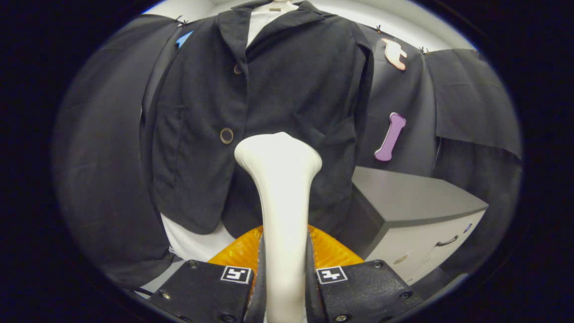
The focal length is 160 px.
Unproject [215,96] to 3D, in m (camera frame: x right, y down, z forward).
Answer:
(-0.105, -0.112, 0.205)

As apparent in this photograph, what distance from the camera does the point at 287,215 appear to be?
116 millimetres

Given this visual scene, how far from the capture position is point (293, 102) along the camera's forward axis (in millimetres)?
213

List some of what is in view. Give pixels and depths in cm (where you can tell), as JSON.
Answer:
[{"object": "jacket", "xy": [265, 106], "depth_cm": 21.1}, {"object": "garment steamer", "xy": [281, 199], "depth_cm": 12.4}, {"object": "grey cabinet", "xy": [412, 205]}]

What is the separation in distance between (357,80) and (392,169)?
30.37 inches

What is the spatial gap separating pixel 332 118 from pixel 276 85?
0.099 metres

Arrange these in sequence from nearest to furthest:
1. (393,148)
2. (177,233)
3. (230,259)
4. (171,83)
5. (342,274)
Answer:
(342,274) → (230,259) → (171,83) → (177,233) → (393,148)

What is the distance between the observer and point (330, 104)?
0.732ft

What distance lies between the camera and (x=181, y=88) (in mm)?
202

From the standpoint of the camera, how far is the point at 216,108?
207 mm

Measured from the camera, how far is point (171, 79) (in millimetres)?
198

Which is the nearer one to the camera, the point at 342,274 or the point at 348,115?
the point at 342,274

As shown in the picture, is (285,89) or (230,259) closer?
(230,259)

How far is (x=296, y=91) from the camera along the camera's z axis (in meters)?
0.211

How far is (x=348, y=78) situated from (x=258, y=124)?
0.171 m

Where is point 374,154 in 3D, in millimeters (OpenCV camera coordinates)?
(452, -43, 748)

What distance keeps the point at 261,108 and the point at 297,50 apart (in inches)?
5.20

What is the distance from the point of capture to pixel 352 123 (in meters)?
0.236
